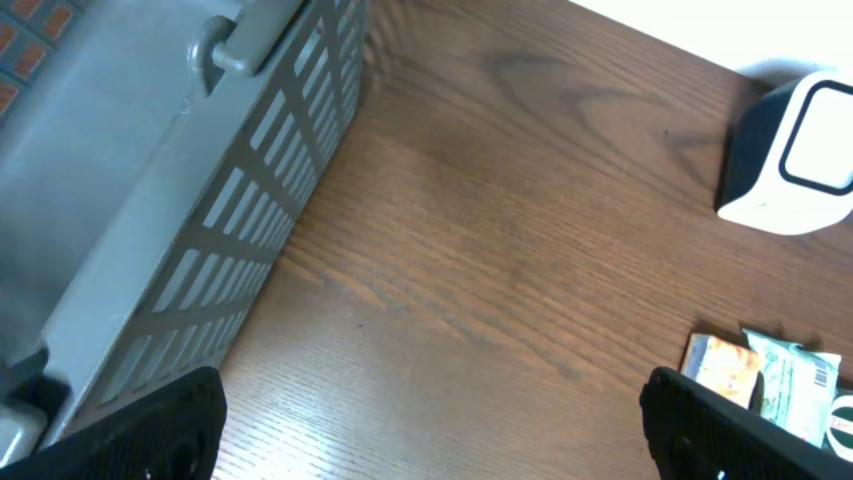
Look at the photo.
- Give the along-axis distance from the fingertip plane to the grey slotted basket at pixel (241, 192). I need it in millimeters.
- 103 millimeters
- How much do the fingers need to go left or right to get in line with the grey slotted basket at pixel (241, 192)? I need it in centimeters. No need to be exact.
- Left 8 centimeters
